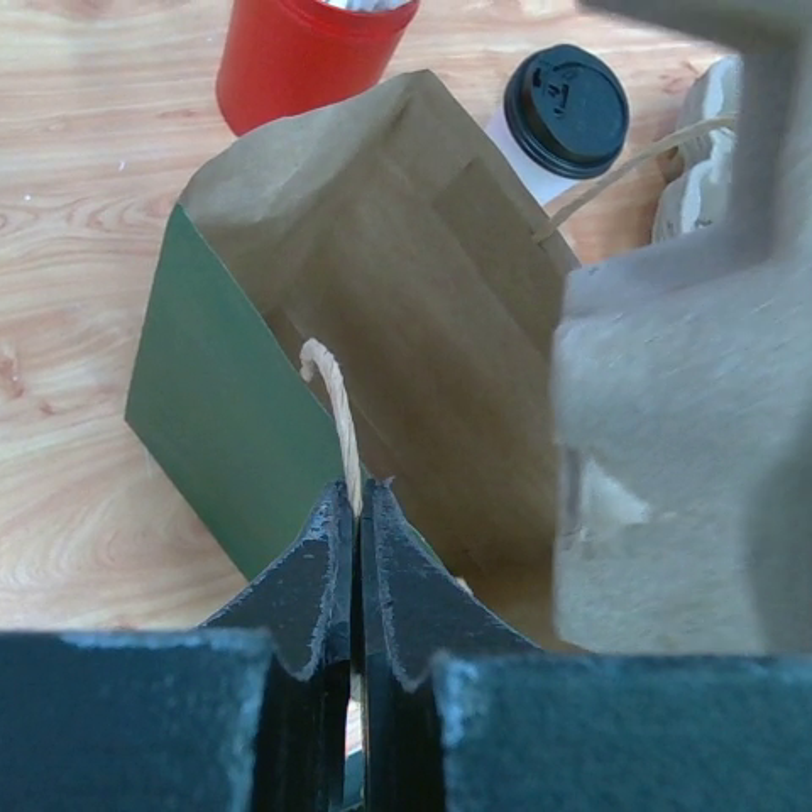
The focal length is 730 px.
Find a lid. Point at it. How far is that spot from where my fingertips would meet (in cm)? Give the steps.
Where the fingertips would meet: pixel (358, 499), depth ≈ 14.9 cm
Lid: pixel (569, 110), depth ≈ 47.1 cm
Ahead = object depth - fingertip depth = 47.1 - 14.9 = 32.2 cm
Right of the fingertips ≈ 13.3 cm
Down from the fingertips ≈ -21.3 cm
Total distance = sqrt(ahead^2 + right^2 + down^2) = sqrt(32.2^2 + 13.3^2 + (-21.3)^2) = 40.8 cm
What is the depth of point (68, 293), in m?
0.461
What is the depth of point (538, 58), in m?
0.470
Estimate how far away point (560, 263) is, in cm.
25.7
